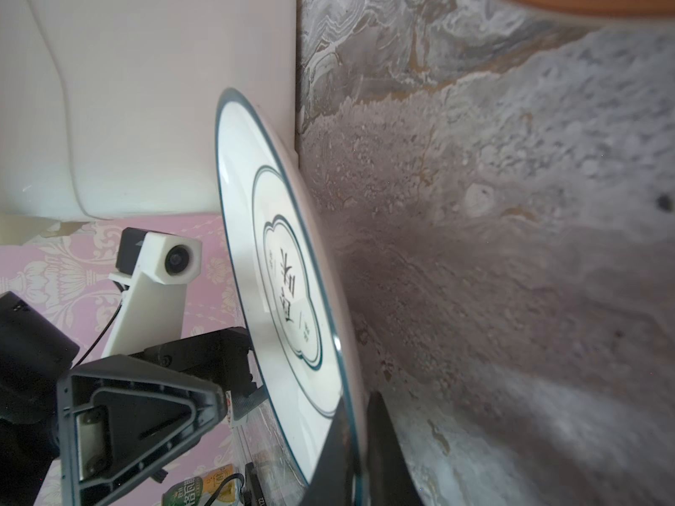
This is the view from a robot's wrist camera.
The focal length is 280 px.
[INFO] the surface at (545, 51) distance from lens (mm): 68
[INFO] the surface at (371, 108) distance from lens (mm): 138
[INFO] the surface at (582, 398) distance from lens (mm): 64
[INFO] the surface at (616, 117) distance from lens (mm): 56
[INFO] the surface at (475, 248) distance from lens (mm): 89
